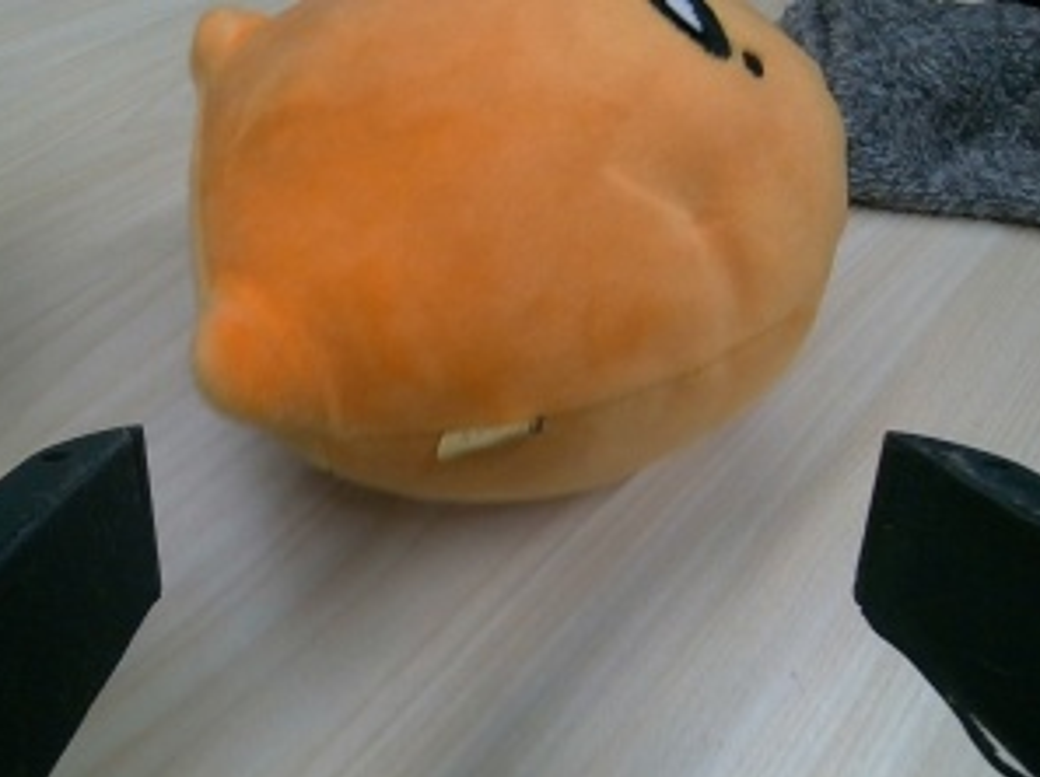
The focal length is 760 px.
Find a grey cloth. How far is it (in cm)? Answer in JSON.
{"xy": [1006, 99], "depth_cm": 27.3}
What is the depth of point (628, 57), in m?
0.129
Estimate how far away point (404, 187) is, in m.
0.127
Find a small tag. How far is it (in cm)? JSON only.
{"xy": [481, 439], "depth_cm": 14.3}
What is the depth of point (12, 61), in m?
0.285
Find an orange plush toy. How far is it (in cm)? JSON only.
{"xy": [523, 183], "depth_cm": 12.7}
